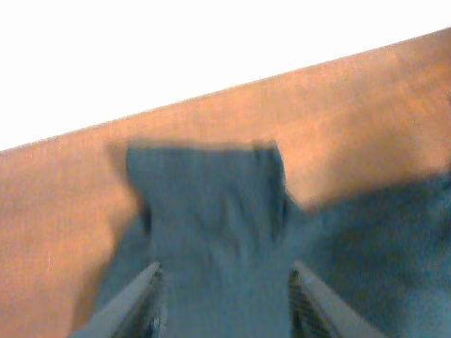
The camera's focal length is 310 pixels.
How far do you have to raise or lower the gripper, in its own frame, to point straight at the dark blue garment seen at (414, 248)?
Shift 8 inches down.

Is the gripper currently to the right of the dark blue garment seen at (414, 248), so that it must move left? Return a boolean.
False

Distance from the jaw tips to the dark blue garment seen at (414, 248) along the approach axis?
9 inches from the fingertips.

